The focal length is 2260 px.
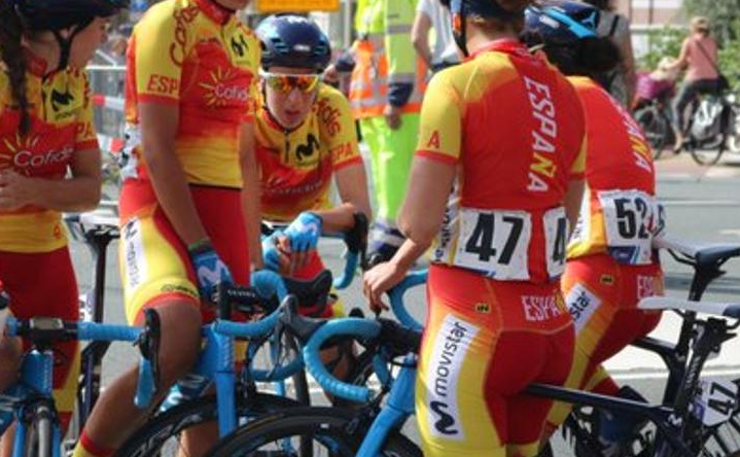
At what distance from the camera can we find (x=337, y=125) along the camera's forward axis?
7391 millimetres

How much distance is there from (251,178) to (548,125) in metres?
1.91

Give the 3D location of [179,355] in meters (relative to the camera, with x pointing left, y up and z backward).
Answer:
(0.48, -0.32, -5.73)

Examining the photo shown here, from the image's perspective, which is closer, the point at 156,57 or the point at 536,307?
the point at 536,307

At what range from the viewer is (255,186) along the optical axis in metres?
6.84

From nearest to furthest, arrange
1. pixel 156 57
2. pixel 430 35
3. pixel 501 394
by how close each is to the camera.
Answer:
pixel 501 394, pixel 156 57, pixel 430 35

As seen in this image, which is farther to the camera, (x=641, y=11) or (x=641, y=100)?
(x=641, y=11)

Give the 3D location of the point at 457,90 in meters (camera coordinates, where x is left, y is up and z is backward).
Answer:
(-0.19, 0.30, -4.96)

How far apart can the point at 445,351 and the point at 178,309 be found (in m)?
1.04

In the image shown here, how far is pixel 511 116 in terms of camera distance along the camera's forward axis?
4.99 metres

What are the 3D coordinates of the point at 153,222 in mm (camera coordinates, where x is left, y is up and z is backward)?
(585, 15, -6098)

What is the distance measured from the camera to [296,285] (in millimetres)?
5640

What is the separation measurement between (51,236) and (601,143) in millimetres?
1609

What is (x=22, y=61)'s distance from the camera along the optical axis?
541 cm

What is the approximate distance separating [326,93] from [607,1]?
261cm

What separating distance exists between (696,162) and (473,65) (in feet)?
78.3

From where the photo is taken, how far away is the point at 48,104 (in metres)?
5.51

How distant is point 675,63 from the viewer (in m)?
29.9

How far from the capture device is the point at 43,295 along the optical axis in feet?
18.6

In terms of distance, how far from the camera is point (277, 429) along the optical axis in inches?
199

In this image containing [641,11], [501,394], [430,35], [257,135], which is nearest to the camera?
[501,394]

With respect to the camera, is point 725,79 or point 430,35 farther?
point 725,79

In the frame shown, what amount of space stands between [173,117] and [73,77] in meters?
0.53
